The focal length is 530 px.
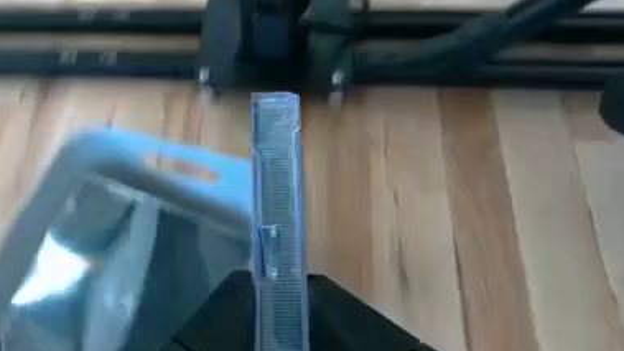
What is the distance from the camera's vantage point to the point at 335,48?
43.4 centimetres

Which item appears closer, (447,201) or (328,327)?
(328,327)

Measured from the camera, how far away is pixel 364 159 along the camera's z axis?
18.27 inches

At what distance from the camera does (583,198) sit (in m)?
0.45

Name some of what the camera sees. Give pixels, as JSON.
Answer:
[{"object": "jewel case", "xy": [275, 190]}]

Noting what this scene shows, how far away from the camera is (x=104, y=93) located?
1.533 ft

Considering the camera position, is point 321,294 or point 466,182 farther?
point 466,182

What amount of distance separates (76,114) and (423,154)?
30.4 centimetres

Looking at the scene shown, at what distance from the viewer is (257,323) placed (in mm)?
92

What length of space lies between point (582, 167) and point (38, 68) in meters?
0.48

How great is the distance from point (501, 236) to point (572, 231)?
0.05 metres

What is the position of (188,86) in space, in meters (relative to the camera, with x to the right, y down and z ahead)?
(-0.111, -0.079, 0.471)

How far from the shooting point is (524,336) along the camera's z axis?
374 millimetres

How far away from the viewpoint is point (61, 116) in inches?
17.75

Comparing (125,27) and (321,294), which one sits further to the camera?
(125,27)

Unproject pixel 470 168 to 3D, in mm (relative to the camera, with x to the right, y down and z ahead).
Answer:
(128, -5, 463)

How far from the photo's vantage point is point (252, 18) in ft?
1.30

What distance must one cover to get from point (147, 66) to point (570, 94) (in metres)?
0.38
